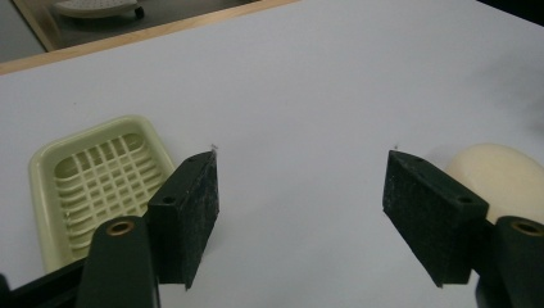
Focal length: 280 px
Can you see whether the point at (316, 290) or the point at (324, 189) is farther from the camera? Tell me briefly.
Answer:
Looks like the point at (324, 189).
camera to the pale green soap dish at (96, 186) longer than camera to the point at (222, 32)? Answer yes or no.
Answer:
No.
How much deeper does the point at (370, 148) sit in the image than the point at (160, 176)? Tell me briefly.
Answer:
Around 1.8 inches, I think.
